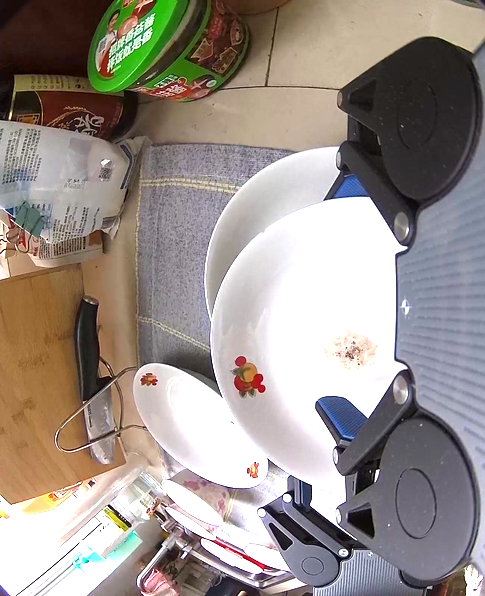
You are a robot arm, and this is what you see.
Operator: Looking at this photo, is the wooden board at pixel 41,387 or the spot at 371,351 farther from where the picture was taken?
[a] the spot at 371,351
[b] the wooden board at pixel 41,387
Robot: [b]
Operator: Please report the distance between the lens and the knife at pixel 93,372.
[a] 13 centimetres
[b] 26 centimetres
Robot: [b]
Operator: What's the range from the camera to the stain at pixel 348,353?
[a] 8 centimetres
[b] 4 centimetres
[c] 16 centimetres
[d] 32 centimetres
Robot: [c]
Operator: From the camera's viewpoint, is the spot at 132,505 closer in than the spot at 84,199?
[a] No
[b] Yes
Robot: [a]
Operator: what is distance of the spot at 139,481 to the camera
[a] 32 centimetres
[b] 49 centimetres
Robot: [b]
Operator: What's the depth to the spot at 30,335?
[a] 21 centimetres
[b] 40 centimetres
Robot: [a]
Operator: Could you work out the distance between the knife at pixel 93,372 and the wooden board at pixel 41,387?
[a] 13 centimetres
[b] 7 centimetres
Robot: [b]
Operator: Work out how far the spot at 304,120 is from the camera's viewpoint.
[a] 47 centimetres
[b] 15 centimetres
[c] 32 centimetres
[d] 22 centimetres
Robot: [b]
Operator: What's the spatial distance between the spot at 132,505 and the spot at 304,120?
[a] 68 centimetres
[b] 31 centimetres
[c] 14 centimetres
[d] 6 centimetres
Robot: [a]
